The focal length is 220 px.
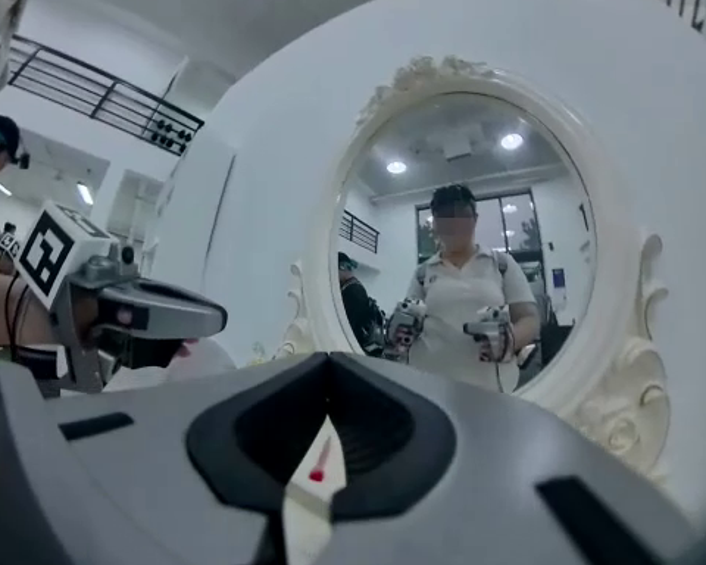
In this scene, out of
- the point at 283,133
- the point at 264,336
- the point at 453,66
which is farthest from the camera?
the point at 283,133

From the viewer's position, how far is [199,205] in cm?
89.0

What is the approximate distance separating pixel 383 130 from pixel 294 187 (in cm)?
28.3

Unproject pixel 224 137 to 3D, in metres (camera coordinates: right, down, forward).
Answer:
(-0.706, -0.787, 0.940)

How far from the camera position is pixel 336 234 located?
46.0 cm

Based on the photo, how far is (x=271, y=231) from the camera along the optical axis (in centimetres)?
59.2

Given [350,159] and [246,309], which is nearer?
[350,159]

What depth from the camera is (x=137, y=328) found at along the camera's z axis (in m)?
0.119

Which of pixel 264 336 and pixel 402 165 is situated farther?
pixel 264 336

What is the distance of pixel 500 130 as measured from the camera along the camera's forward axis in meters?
0.294

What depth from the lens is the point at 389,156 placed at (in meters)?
0.408

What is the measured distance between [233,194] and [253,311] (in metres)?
0.582

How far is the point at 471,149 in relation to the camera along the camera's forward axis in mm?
324

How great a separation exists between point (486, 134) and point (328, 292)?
41.2 cm

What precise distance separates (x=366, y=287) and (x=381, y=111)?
0.369 meters

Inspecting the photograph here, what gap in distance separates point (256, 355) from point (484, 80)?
0.758m

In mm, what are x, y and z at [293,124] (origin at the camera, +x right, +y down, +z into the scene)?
(-201, -551, 639)

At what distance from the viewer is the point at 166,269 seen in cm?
80.7

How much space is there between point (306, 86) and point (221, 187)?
0.667 m

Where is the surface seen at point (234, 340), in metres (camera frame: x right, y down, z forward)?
(-0.344, 0.182, 0.606)

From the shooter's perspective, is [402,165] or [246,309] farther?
[246,309]

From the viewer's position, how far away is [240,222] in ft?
2.386

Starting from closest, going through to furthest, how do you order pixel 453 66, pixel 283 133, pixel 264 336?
pixel 453 66 → pixel 264 336 → pixel 283 133
